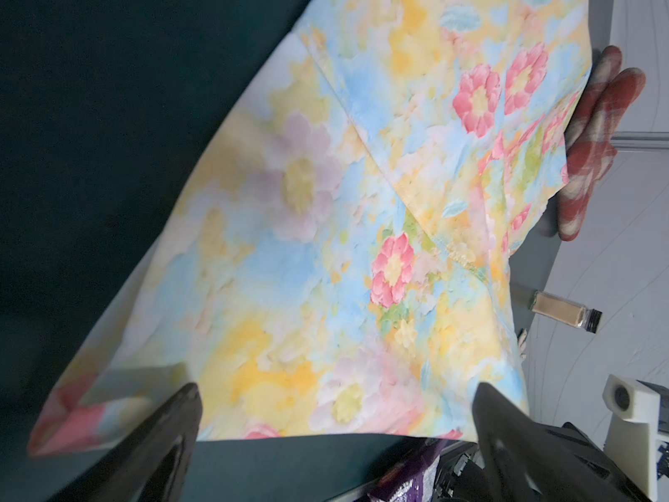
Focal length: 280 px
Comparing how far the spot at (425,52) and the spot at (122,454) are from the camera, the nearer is the spot at (122,454).
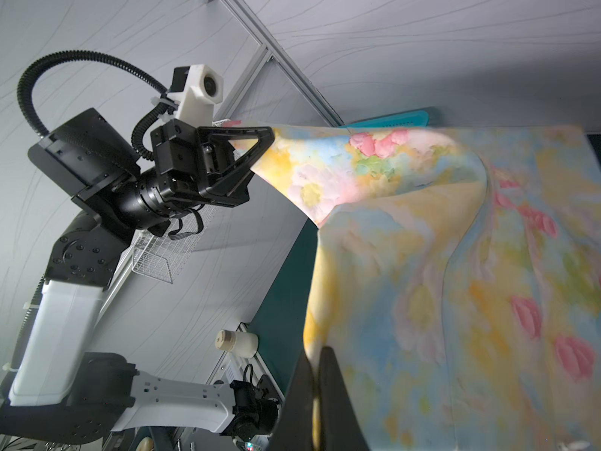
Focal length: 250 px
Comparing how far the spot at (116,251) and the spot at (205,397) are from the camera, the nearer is the spot at (116,251).
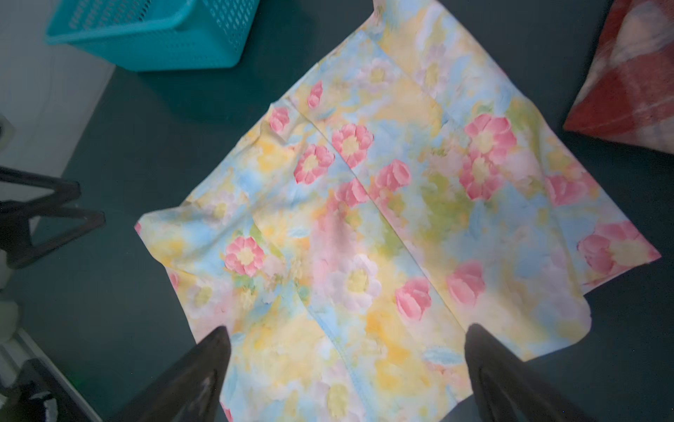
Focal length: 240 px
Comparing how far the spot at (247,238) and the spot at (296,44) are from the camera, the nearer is the spot at (247,238).
